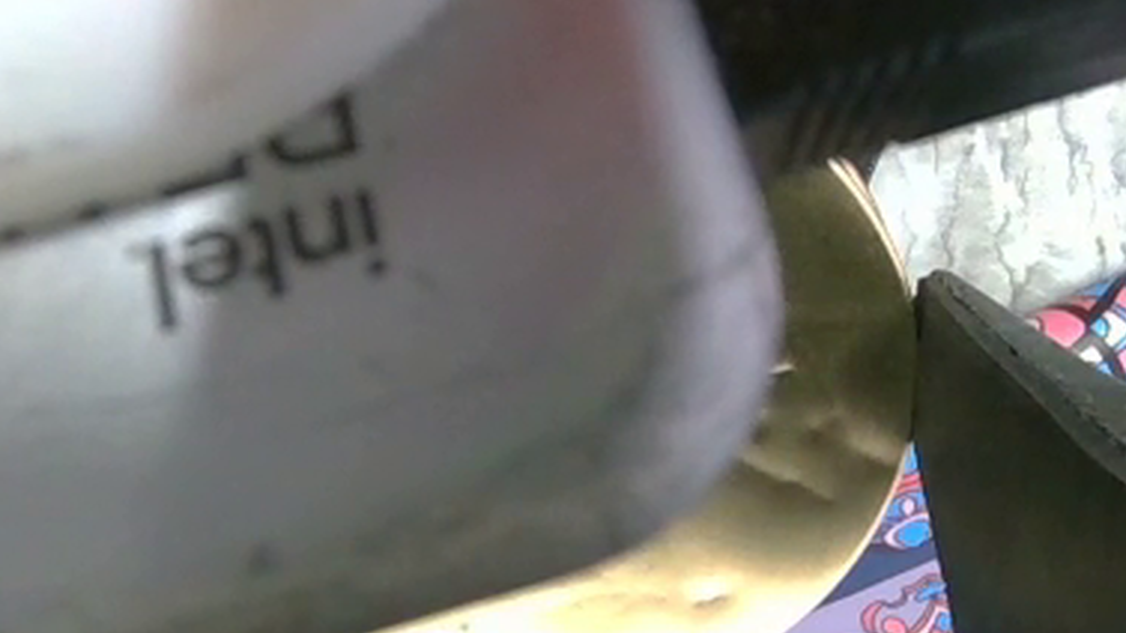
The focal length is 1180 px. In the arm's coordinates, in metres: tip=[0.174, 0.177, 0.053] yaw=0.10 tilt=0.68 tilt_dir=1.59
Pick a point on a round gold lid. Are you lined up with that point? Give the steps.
Round gold lid: pixel (658, 619)
Spot straight below the gripper: (571, 201)
Offset right in the image ≈ 0.009 m
Offset up in the image ≈ -0.037 m
Image right, in the arm's axes = (cos(yaw), sin(yaw)) = (cos(0.10), sin(0.10)) = (0.995, 0.100)
Image up, in the arm's axes = (-sin(yaw), cos(yaw)) = (-0.100, 0.995)
Move = offset right × image right + offset up × image up = 0.009 × (0.995, 0.100) + (-0.037) × (-0.100, 0.995) = (0.013, -0.036) m
New position = tip + move = (0.174, 0.177) + (0.013, -0.036) = (0.187, 0.141) m
Length of the move = √(0.013² + (-0.036)²) = 0.038 m
Lined up (within 0.02 m)? 0.038 ≥ 0.02, so no
